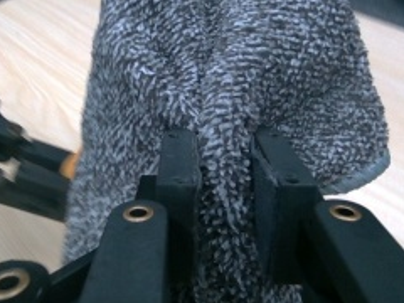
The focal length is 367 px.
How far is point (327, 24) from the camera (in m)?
0.11
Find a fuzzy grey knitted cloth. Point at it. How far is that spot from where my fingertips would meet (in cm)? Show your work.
Where the fingertips would meet: at (216, 152), depth ~ 11.2 cm
Fuzzy grey knitted cloth: at (228, 56), depth ~ 9.9 cm
Ahead = object depth - fingertip depth = 9.9 - 11.2 = -1.3 cm
Right of the fingertips ~ 0.2 cm
Down from the fingertips ~ -2.7 cm
Total distance = sqrt(ahead**2 + right**2 + down**2) = sqrt((-1.3)**2 + 0.2**2 + (-2.7)**2) = 3.0 cm
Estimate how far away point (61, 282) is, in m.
0.06
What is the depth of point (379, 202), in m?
0.28
